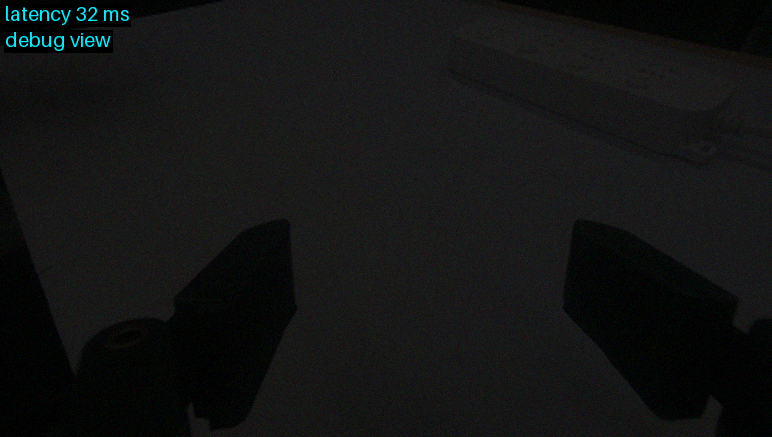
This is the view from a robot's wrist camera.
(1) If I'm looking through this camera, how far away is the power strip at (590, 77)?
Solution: 26.1 centimeters
